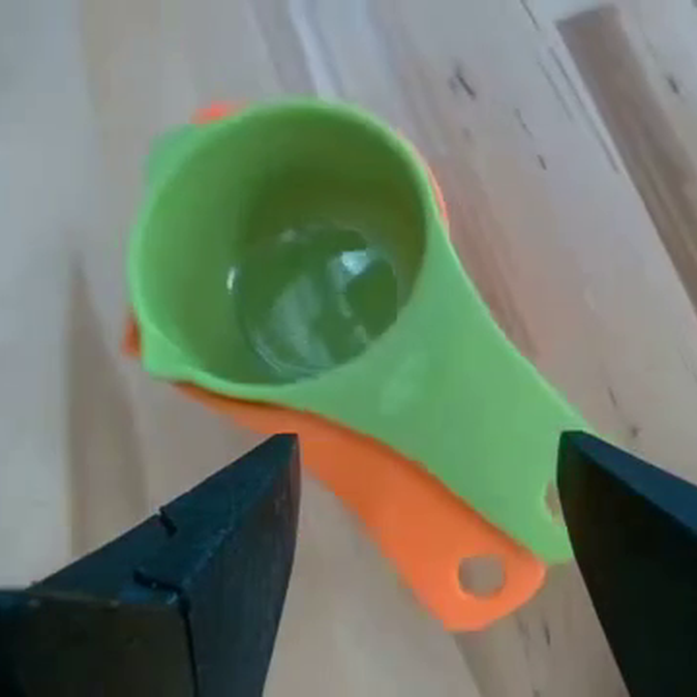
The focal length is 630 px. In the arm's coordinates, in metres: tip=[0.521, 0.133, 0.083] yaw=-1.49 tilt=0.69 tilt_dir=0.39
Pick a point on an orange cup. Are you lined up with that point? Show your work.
Orange cup: pixel (405, 523)
Spot straight below the gripper: (458, 474)
Error right in the picture ≈ -0.013 m
Error up in the picture ≈ -0.010 m
Picture right, in the arm's axes = (cos(yaw), sin(yaw)) = (cos(-1.49), sin(-1.49)) = (0.081, -0.997)
Picture up, in the arm's axes = (-sin(yaw), cos(yaw)) = (0.997, 0.081)
Move = error right × picture right + error up × picture up = -0.013 × (0.081, -0.997) + (-0.010) × (0.997, 0.081) = (-0.011, 0.012) m
Goal = tip + move = (0.521, 0.133) + (-0.011, 0.012) = (0.510, 0.145) m
Length of the move = √((-0.011)² + 0.012²) = 0.016 m
Lined up (within 0.02 m)? 0.016 < 0.02, so yes
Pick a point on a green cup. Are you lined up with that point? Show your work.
Green cup: pixel (289, 272)
Spot straight below the gripper: (458, 474)
Error right in the picture ≈ -0.058 m
Error up in the picture ≈ 0.070 m
Picture right, in the arm's axes = (cos(yaw), sin(yaw)) = (cos(-1.49), sin(-1.49)) = (0.081, -0.997)
Picture up, in the arm's axes = (-sin(yaw), cos(yaw)) = (0.997, 0.081)
Move = error right × picture right + error up × picture up = -0.058 × (0.081, -0.997) + 0.070 × (0.997, 0.081) = (0.065, 0.063) m
Goal = tip + move = (0.521, 0.133) + (0.065, 0.063) = (0.586, 0.196) m
Length of the move = √(0.065² + 0.063²) = 0.091 m
Lined up (within 0.02 m)? 0.091 ≥ 0.02, so no
